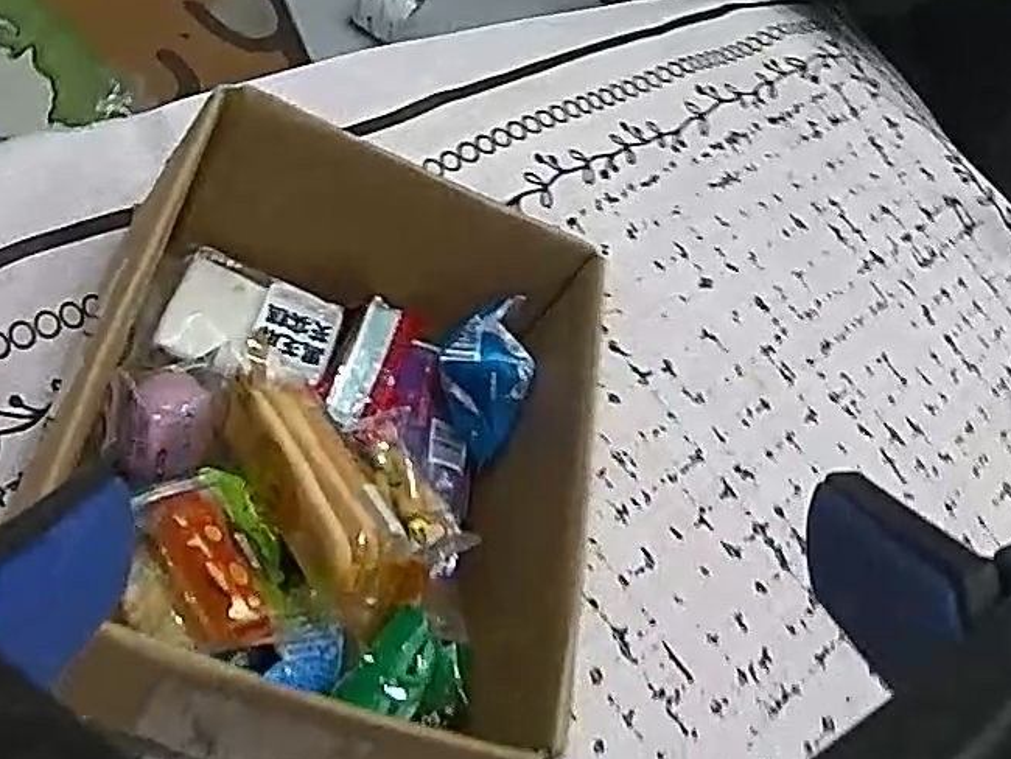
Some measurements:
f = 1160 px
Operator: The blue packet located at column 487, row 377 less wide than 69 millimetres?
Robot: yep
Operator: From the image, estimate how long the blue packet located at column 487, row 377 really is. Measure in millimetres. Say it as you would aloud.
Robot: forty-eight millimetres
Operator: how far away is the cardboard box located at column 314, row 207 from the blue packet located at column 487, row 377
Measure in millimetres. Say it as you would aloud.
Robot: eighty-six millimetres
